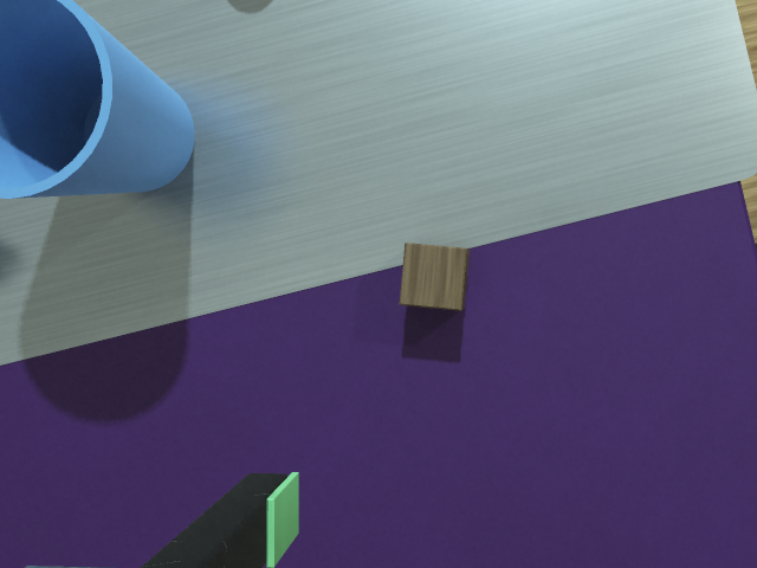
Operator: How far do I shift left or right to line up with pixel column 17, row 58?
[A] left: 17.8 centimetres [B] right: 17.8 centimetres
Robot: A
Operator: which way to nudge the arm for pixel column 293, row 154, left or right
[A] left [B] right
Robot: A
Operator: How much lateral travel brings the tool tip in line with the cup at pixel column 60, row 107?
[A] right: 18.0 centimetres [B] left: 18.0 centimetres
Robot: B
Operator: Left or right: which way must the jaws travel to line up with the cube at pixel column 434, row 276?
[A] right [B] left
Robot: B
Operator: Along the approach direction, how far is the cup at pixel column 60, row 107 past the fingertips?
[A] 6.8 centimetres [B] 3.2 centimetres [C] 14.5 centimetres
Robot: C
